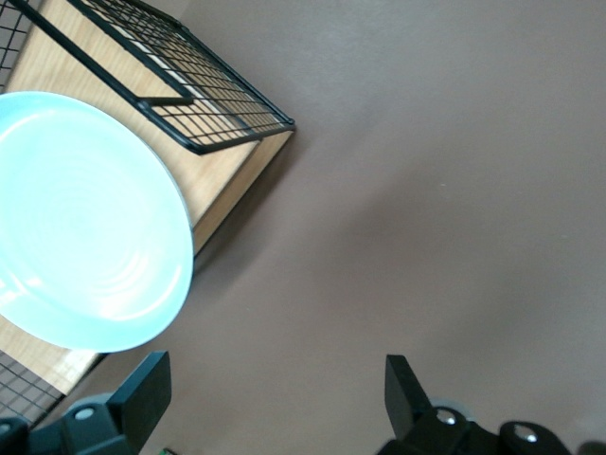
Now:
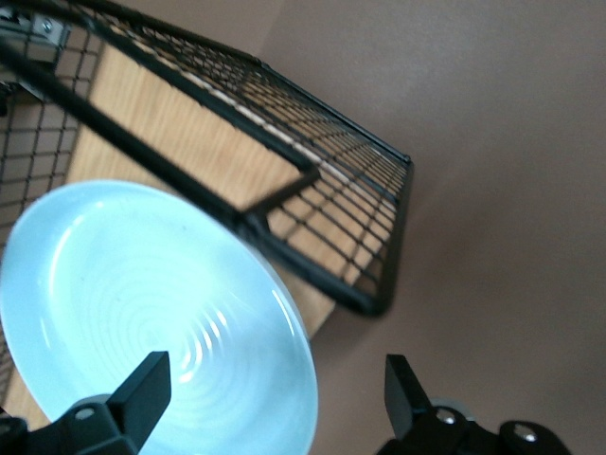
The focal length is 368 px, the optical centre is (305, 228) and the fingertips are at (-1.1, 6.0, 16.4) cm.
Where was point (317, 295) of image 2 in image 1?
[200, 192]
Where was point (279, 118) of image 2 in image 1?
[181, 68]
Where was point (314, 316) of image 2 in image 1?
[197, 206]
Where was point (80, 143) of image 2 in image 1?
[22, 63]
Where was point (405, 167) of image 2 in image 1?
[285, 125]
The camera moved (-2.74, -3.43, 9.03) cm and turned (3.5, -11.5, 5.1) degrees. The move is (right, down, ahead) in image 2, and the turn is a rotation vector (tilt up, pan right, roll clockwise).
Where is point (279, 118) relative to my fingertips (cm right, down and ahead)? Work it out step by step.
Match in image 1: (181, 68)
Lens distortion: small
With the camera's turn undone = (181, 68) rotated by (-3.5, 11.5, -5.1) degrees = (249, 109)
Disparity in x = 249 - 279 = -30 px
Pixels from centre = 249 - 305 = -56 px
Depth = (focal length * move right - pixels from centre * move ahead) / disparity = (368 * (-2.74) - (-56) * 9.03) / (-30) = (-1008.32 - (-505.68)) / (-30) = -502.64 / (-30) = 16.8 cm
Right of the camera = (x - centre x) * depth / focal length = (279 - 305) * 16.8 / 368 = -1.2 cm
Down from the camera = (y - centre y) * depth / focal length = (118 - 228) * 16.8 / 368 = -5.0 cm
Offset = (right, down, depth) - fingertips = (-1.2, -5.0, 16.8) - (-1.1, 6.0, 16.4) = (-0.1, -11.0, 0.4) cm
Between the fingers? no
